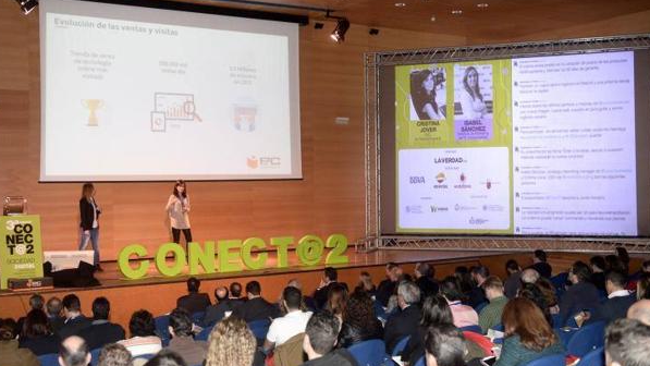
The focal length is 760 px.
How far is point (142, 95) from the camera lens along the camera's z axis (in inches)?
493

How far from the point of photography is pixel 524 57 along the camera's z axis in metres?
12.8

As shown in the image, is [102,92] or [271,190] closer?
[102,92]

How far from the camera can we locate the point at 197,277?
10331mm

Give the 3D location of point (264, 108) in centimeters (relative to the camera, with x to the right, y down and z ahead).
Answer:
(-110, -135, 1367)

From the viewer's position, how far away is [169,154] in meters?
12.8

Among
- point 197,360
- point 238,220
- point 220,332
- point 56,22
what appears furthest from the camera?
point 238,220

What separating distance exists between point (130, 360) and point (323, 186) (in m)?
11.6

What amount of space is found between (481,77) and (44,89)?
7.19 metres

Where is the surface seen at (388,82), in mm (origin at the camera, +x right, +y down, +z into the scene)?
(1142, -1822, 13676)

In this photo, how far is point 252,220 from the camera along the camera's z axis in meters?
14.2

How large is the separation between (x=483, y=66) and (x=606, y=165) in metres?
2.63

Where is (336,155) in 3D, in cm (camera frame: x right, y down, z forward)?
(24, -56, 1535)

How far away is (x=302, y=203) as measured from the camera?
583 inches

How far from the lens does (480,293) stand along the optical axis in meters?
8.18

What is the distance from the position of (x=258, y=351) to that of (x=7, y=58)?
348 inches

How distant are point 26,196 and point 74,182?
0.75 m

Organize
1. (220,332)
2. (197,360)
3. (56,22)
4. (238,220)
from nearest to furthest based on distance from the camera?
(220,332) < (197,360) < (56,22) < (238,220)

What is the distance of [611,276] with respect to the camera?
6.49 metres

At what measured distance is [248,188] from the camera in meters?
14.2

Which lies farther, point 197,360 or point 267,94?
point 267,94

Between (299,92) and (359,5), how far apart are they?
214cm
